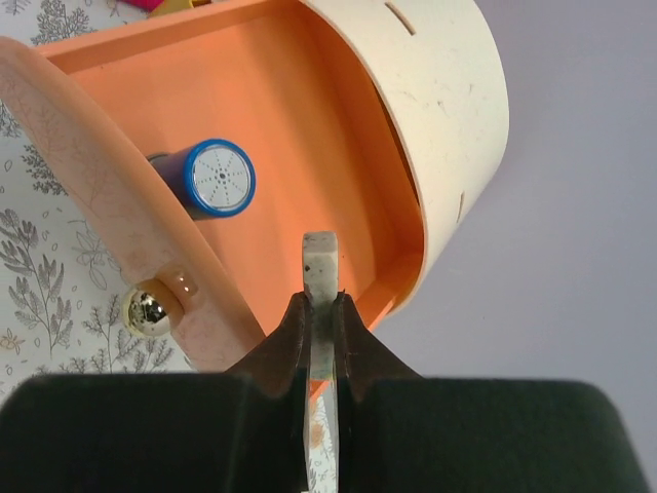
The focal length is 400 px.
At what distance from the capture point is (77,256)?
31.2cm

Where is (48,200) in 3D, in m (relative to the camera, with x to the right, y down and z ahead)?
(-0.210, -0.038, 0.299)

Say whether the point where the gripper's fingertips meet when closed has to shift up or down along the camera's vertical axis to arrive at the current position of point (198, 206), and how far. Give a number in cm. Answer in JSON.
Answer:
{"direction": "up", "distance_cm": 3.5}

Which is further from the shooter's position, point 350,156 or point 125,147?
point 350,156

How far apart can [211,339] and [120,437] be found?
0.121 m

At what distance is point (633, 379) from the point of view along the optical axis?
0.987ft

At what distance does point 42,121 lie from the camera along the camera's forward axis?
0.439ft

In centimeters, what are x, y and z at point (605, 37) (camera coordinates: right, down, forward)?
(18.4, -14.2, 26.6)

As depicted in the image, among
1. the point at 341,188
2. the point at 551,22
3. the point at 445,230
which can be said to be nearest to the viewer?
the point at 445,230

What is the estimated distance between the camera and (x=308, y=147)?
23.8 centimetres

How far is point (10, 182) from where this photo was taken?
28.3 centimetres

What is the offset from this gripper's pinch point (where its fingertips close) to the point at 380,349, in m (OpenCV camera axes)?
(0.013, 0.003, -0.058)

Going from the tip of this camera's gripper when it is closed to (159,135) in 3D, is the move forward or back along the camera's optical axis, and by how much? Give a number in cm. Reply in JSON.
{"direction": "forward", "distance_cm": 2.7}

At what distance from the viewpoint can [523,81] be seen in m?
0.306

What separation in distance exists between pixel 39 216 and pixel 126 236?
21.0 cm

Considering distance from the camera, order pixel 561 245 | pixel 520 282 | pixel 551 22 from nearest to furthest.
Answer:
pixel 551 22 < pixel 561 245 < pixel 520 282

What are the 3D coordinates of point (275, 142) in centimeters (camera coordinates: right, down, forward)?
(-2.9, -6.0, 22.2)

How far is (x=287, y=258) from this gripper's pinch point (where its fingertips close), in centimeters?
8.3

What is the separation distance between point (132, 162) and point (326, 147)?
145 mm

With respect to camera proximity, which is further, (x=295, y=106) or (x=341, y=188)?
(x=341, y=188)

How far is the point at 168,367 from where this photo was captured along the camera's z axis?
36.1cm

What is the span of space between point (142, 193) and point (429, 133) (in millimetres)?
147

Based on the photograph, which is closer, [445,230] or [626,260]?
[445,230]

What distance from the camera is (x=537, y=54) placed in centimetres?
29.6

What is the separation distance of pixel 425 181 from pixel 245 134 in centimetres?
9.5

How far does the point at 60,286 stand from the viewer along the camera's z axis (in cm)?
30.3

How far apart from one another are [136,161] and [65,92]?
30mm
